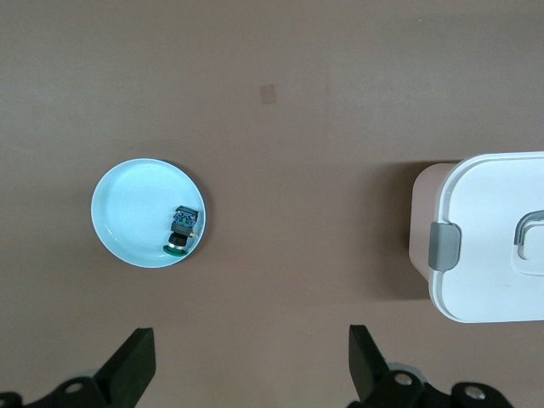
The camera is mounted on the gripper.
Query: Checking: how far is the white box at <497, 243> from my camera right now? Measure in cm.
Result: 42.9 centimeters.
Query: Quick sanity check: the spot at <159, 205> more than 26 centimeters out from the camera? (yes/no)
Result: Yes.
Query: From where this photo was taken, how far away is the light blue plate at <127, 205>? Measure in cm.
Result: 54.7 centimeters.
Query: Depth estimate for the spot at <326, 235>, please. Measure in cm.
Result: 57.5 centimeters.
Query: Can you tell how far the spot at <307, 334> is from the camera? Measure in cm.
Result: 61.5 centimeters.
Query: what is distance between the spot at <249, 322> and the white box at <497, 243>
Measure in cm.
Result: 41.6 centimeters.
Query: camera to the spot at <325, 213> distance pls
Measure in cm.
Result: 56.6 centimeters.
